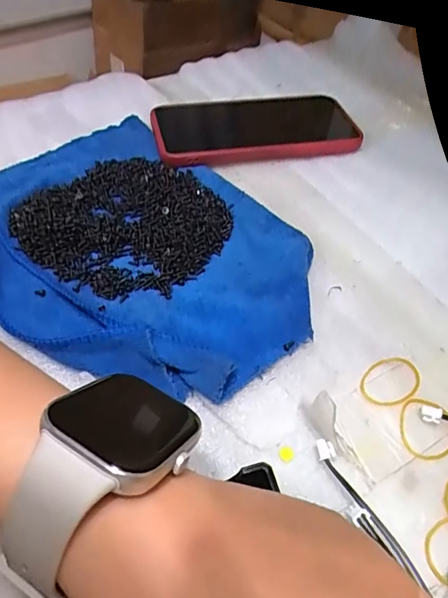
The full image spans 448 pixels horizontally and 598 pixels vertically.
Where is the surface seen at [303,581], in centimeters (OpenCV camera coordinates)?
(2.0, 7.1, 11.9)

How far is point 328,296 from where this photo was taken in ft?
0.93

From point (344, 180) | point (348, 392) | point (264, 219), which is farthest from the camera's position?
point (344, 180)

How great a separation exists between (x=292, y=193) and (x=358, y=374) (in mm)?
148

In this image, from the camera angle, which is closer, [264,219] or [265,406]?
[265,406]

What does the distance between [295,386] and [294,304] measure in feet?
0.15

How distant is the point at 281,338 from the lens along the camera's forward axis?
0.25 m

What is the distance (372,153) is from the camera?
375 millimetres

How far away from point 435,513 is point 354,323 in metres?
0.10

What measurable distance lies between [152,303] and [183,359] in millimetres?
44

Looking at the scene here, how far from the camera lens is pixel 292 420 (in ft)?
0.76

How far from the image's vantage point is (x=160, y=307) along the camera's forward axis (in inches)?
10.44

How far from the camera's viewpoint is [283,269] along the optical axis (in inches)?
10.76

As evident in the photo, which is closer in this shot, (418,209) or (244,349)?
(244,349)

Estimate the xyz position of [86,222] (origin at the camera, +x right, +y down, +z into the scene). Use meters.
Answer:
(-0.087, -0.048, 0.297)

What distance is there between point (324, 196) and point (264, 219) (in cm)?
5.7

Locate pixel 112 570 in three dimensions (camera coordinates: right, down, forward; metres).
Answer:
(-0.028, 0.070, 0.121)

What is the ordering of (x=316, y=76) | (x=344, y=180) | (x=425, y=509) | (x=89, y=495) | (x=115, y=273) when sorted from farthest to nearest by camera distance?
(x=316, y=76) → (x=344, y=180) → (x=115, y=273) → (x=425, y=509) → (x=89, y=495)

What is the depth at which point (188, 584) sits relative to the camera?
0.12 metres

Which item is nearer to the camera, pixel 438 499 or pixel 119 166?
pixel 438 499

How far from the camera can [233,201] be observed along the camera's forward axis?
0.32 meters

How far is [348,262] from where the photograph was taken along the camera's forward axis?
11.76 inches

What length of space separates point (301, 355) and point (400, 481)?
2.96 inches
